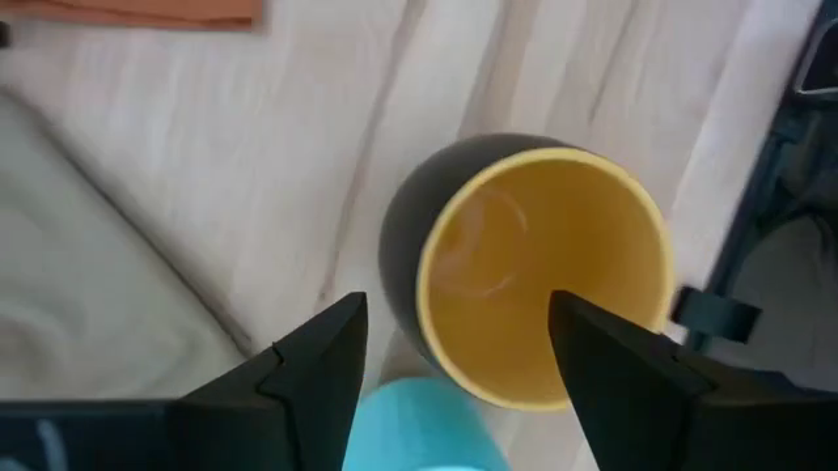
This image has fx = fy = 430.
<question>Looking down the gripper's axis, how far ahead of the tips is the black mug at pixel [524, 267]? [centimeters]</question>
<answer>12.1</answer>
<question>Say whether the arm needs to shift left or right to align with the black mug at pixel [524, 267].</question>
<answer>right</answer>
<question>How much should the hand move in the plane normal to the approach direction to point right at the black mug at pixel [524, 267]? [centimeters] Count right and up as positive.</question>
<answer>[4.6, -4.0]</answer>
